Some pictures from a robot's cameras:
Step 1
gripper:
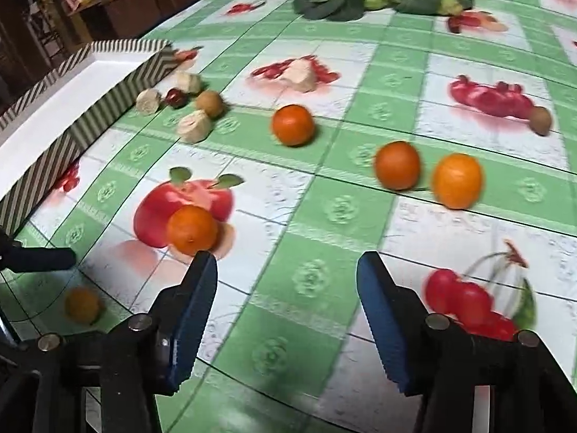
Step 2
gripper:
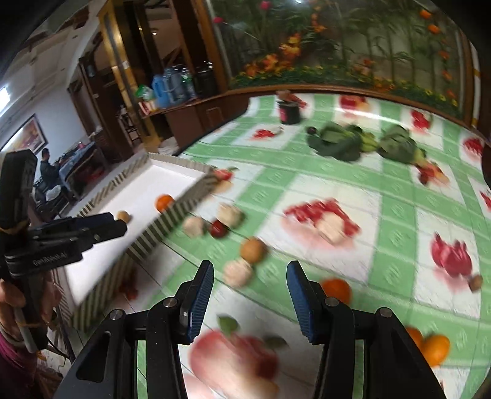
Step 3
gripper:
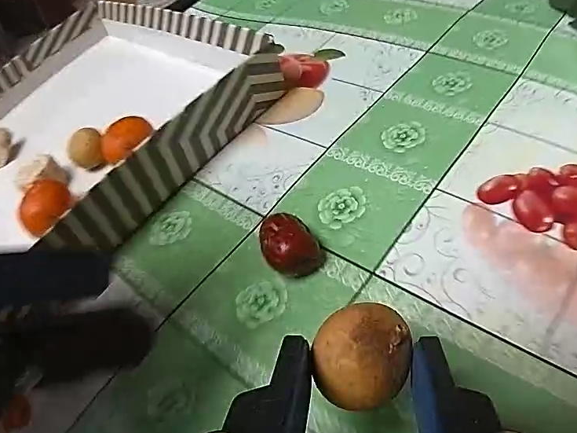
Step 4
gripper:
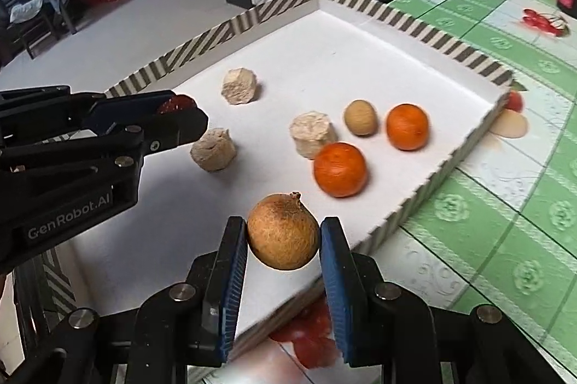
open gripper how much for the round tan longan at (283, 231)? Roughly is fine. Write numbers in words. twenty-four millimetres
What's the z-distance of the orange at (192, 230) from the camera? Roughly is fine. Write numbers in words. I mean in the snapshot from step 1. one hundred eighty-eight millimetres
